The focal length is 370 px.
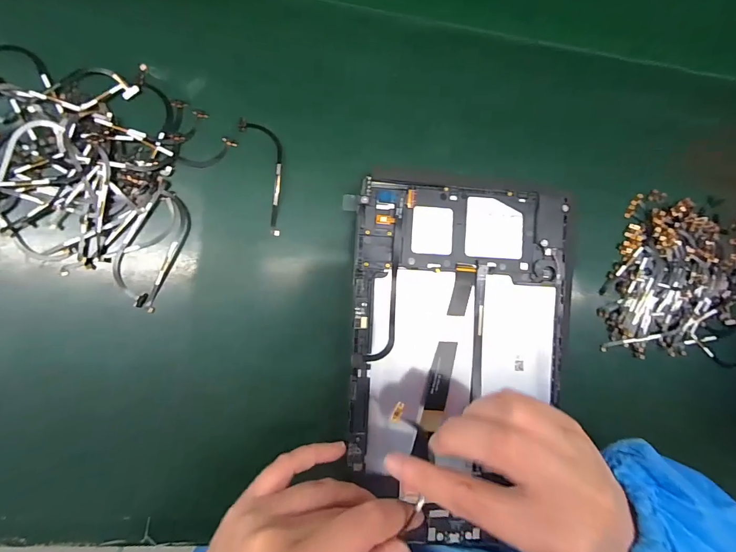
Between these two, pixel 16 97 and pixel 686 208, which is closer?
pixel 16 97

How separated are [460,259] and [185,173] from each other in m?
0.202

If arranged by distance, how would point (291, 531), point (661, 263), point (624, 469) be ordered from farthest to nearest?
point (661, 263) > point (624, 469) > point (291, 531)

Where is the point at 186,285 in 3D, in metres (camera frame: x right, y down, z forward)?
(-0.127, 0.007, 0.258)

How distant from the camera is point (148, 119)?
252mm

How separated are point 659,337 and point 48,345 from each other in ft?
1.495

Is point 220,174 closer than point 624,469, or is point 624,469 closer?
point 624,469

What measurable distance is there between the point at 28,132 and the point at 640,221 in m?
0.451

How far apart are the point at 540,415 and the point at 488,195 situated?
156 millimetres

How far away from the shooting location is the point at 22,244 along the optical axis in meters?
0.243

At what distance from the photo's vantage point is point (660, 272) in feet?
0.992

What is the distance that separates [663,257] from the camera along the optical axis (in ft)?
0.994

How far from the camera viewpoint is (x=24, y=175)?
0.241m

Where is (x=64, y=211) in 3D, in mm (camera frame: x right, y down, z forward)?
(-200, -42, 243)

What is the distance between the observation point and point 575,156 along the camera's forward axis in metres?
0.402

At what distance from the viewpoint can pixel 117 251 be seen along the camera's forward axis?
0.824ft

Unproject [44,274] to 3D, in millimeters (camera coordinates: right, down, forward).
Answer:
(-213, -1, 243)

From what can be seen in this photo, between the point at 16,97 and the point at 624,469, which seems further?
the point at 16,97

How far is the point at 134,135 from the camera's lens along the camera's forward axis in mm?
249

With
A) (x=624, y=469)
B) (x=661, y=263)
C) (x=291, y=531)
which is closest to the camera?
(x=291, y=531)

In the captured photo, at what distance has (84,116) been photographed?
0.796 feet

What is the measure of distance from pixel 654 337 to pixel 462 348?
173 millimetres

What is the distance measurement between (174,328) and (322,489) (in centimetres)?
14.8
